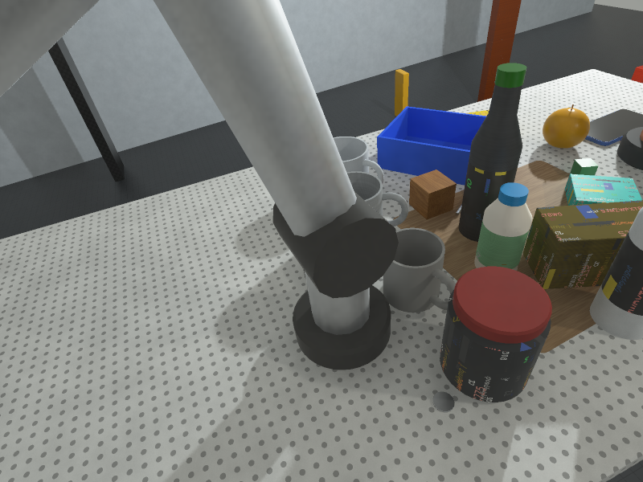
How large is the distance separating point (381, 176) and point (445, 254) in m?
0.167

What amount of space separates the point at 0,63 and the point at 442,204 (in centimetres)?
53.9

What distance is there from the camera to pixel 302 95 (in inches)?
10.25

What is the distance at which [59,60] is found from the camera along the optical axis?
6.978 ft

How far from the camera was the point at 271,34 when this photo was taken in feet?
0.749

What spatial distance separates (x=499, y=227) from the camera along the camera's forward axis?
18.34 inches

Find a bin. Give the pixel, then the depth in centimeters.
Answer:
(428,132), 80.3 centimeters

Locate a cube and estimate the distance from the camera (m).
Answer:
[584,167], 0.641 m

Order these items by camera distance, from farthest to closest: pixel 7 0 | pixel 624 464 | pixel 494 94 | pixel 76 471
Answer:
pixel 494 94
pixel 76 471
pixel 624 464
pixel 7 0

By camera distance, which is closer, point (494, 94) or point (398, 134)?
point (494, 94)

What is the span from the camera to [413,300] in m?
0.473

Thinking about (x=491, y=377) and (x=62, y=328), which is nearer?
(x=491, y=377)

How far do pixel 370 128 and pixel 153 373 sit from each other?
8.564 feet

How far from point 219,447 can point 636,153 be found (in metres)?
0.754

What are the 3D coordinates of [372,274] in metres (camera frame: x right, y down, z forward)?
(0.047, 0.031, 0.368)

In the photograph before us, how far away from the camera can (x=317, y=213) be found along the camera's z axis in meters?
0.318

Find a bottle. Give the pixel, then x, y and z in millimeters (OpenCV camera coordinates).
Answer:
[505, 228], at (213, -14, 463)

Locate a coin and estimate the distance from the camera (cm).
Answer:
[443, 402], 39.7 cm

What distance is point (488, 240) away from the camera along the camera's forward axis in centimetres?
48.8

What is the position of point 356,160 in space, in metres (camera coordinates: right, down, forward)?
(0.056, -0.129, 0.636)

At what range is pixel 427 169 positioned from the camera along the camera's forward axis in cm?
69.8
